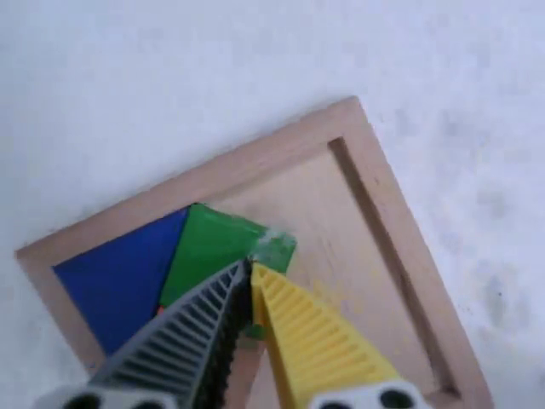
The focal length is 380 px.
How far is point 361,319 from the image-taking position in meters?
0.137

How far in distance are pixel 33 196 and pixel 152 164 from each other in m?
0.041

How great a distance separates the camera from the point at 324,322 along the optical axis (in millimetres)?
99

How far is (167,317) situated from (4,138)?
0.282ft

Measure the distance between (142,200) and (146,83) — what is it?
0.038 metres

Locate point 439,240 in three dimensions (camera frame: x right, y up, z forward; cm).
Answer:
(5.8, -1.2, 13.3)

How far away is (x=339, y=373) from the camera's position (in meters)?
0.083

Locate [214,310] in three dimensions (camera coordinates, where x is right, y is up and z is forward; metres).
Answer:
(-0.015, -0.028, 0.102)

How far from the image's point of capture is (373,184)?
129 mm

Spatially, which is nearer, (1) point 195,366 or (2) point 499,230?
(1) point 195,366

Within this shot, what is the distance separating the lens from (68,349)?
139 millimetres

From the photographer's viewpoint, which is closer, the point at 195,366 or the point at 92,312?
the point at 195,366

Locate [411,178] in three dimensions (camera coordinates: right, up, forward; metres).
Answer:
(0.047, 0.009, 0.130)

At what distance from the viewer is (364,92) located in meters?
0.126

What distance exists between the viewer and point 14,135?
0.418 feet

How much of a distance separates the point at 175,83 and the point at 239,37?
2.5 centimetres

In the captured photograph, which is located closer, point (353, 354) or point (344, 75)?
point (353, 354)

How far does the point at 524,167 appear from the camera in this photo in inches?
5.10

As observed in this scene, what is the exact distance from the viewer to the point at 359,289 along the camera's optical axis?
0.443 feet

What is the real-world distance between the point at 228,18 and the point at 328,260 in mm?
86

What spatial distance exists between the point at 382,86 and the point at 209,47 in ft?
0.189
